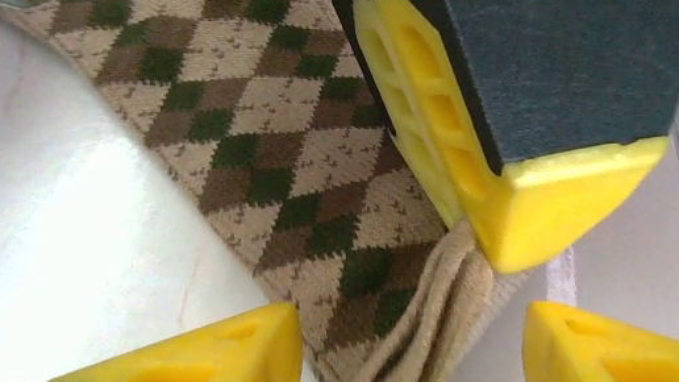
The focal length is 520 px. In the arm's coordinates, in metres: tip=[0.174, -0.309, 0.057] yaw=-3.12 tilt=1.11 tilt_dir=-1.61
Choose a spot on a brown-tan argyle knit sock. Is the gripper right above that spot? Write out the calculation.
Brown-tan argyle knit sock: at (213, 46)
Going straight down, the gripper lands at: (405, 349)
Offset right in the picture: about -0.063 m
Offset up in the picture: about 0.101 m
Picture right, in the arm's axes = (cos(yaw), sin(yaw)) = (cos(-3.12), sin(-3.12)) = (-1.000, -0.022)
Picture up, in the arm's axes = (-sin(yaw), cos(yaw)) = (0.022, -1.000)
Move = offset right * picture right + offset up * picture up = -0.063 * (-1.000, -0.022) + 0.101 * (0.022, -1.000) = (0.065, -0.100) m
New position = tip + move = (0.174, -0.309) + (0.065, -0.100) = (0.239, -0.409) m
Length of the move = sqrt(0.065^2 + (-0.100)^2) = 0.119 m
Lined up (within 0.02 m)? 0.119 >= 0.02, so no
